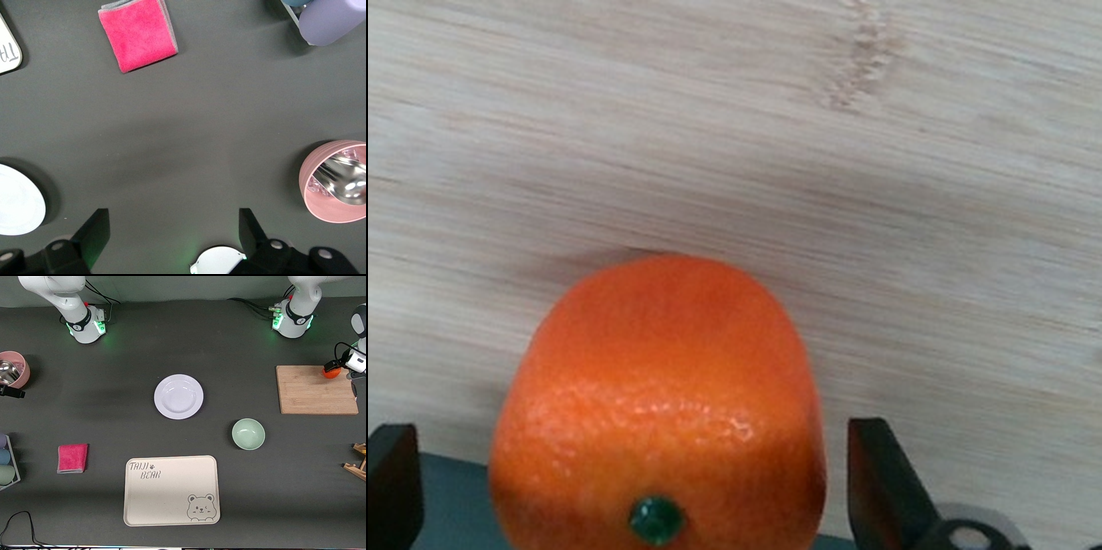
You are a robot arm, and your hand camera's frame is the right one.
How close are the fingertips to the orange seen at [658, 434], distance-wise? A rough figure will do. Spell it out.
Four centimetres.

